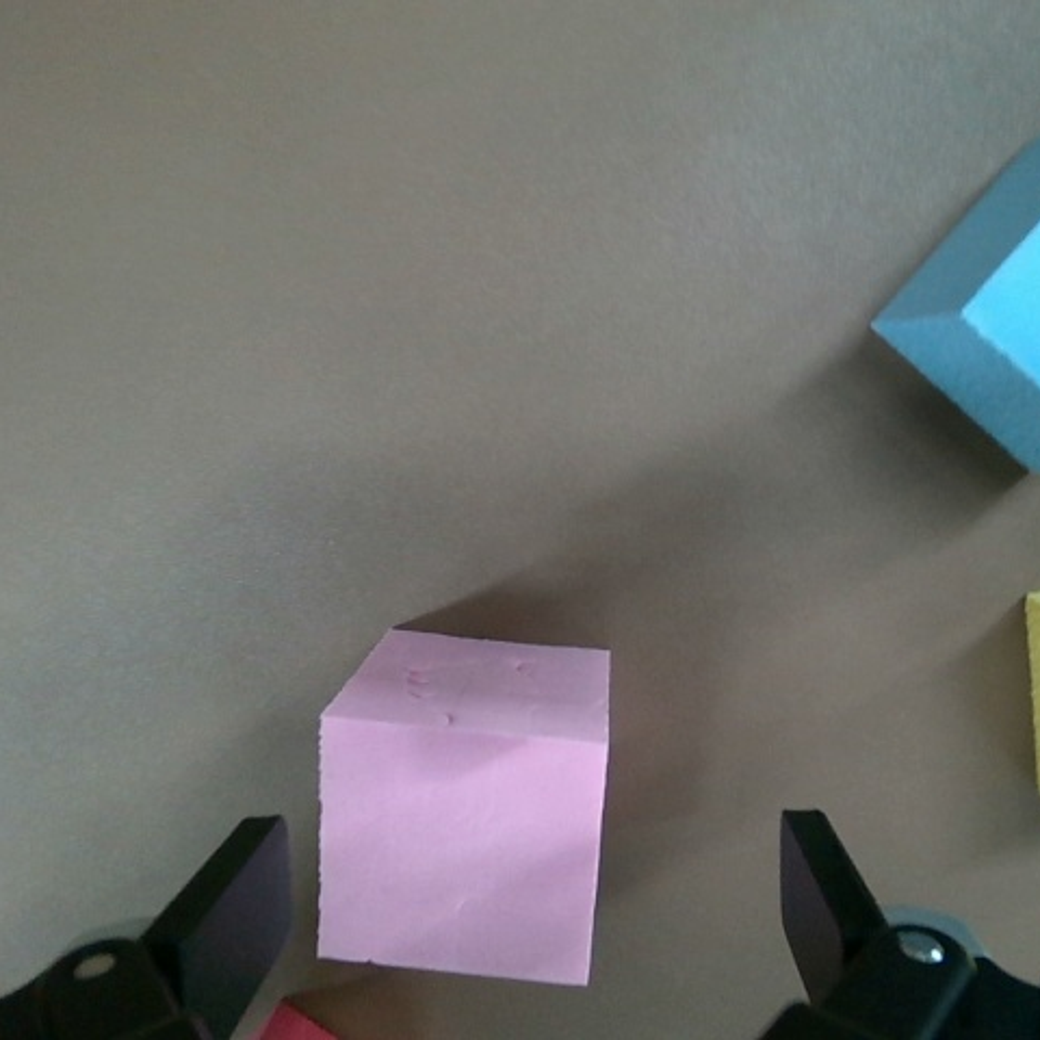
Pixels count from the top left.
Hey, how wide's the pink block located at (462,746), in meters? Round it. 0.06 m
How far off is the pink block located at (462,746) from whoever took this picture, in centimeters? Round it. 18 cm
